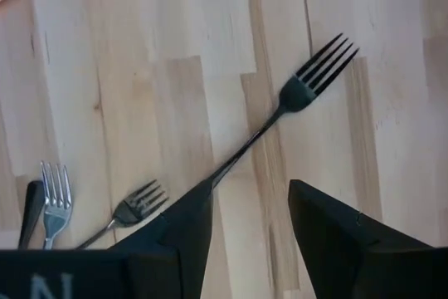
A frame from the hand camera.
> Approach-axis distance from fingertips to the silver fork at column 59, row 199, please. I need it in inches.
4.2 in
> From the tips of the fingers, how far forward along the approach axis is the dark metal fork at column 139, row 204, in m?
0.101 m
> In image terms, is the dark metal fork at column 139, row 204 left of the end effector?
yes
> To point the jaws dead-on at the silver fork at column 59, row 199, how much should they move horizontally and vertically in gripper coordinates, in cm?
left 16.0 cm; down 6.7 cm
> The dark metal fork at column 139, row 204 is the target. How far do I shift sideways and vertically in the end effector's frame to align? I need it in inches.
left 3.5 in; down 2.7 in
